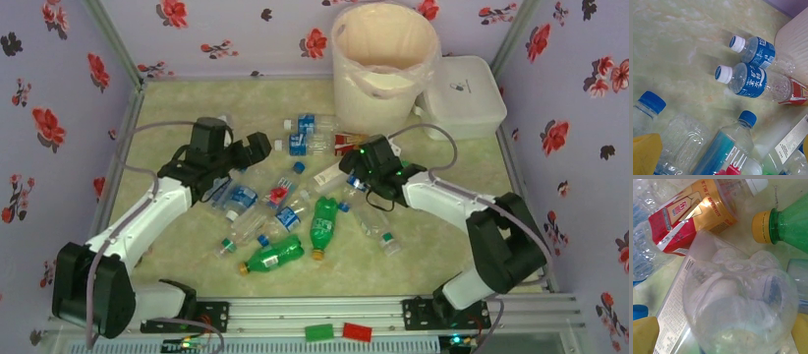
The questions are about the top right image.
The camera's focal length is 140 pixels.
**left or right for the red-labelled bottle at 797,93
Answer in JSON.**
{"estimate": "right"}

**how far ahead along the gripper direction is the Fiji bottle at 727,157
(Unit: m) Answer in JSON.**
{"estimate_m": 0.061}

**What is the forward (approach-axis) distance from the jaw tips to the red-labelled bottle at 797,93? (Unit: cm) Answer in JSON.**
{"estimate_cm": 20.2}

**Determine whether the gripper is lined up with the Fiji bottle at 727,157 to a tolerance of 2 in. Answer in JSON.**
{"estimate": false}

